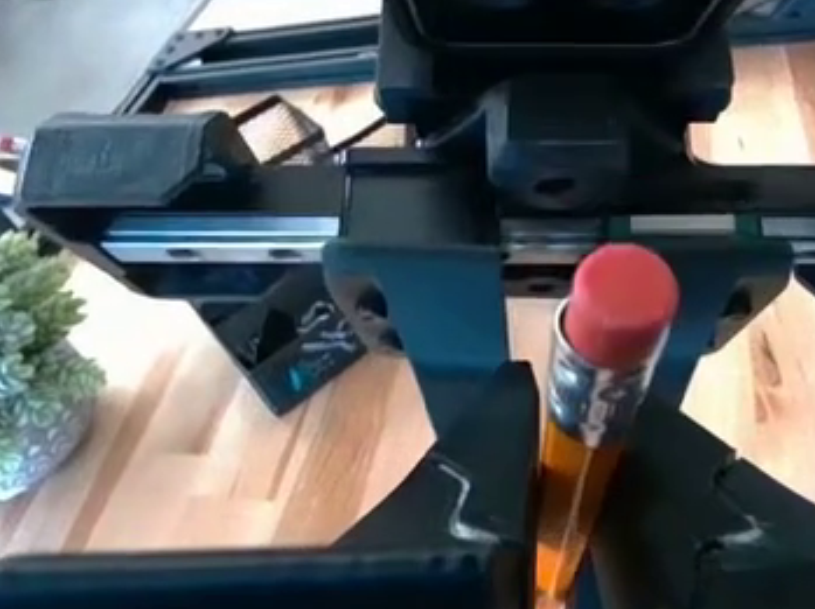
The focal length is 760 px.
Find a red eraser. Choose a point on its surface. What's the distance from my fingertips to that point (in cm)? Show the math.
Where the fingertips would meet: pixel (575, 402), depth ≈ 11.0 cm
Red eraser: pixel (622, 302), depth ≈ 6.4 cm
Forward = object depth − fingertip depth = 6.4 − 11.0 = -4.6 cm
Right of the fingertips ≈ 0.0 cm
Down from the fingertips ≈ -1.6 cm
Straight-line distance = √(forward² + right² + down²) = √((-4.6)² + 0.0² + (-1.6)²) = 4.9 cm
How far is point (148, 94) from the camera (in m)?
0.630
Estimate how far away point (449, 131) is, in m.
0.124
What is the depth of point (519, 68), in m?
0.121
